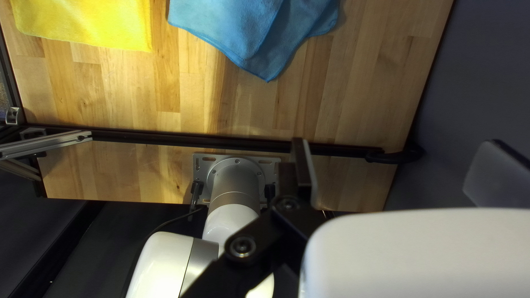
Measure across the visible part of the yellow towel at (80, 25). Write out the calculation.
True size ≈ 21.2 cm
Edge pixels: (16, 25), (150, 25)
Size in pixels = 150 - 16 = 134 px
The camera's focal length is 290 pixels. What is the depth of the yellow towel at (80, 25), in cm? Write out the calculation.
Distance = focal length × true size / size in pixels = 290 × 21.2 / 134 = 45.9 cm
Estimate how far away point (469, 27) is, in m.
0.478
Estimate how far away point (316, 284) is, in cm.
6.4
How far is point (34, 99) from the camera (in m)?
0.539
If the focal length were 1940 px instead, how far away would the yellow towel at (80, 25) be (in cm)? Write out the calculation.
Distance = focal length × true size / size in pixels = 1940 × 21.2 / 134 = 306.9 cm
